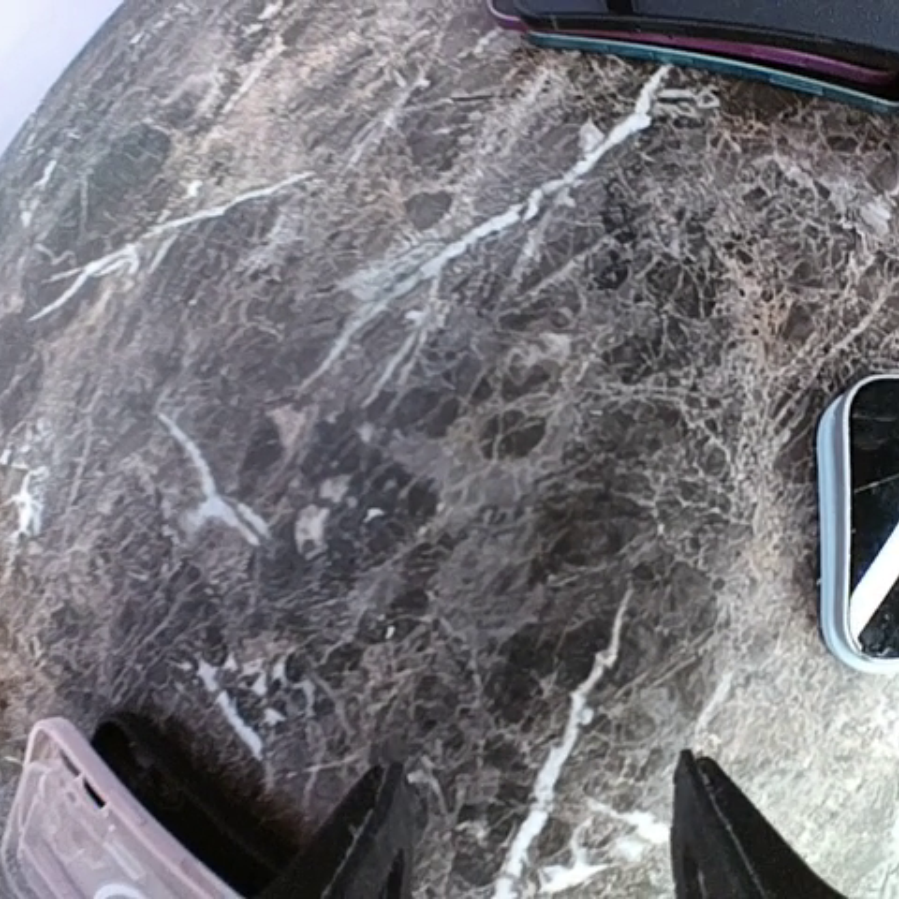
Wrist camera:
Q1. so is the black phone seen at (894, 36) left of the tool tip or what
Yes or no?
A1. No

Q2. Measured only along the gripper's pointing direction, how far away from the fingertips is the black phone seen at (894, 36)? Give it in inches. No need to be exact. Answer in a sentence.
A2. Along the tool axis, the black phone seen at (894, 36) sits beyond the tool tip by 5 inches.

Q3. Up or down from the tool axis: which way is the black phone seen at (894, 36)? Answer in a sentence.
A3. For pointing at the black phone seen at (894, 36), the required vertical shift in the end effector's frame is up.

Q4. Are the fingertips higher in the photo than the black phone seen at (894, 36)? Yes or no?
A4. No.

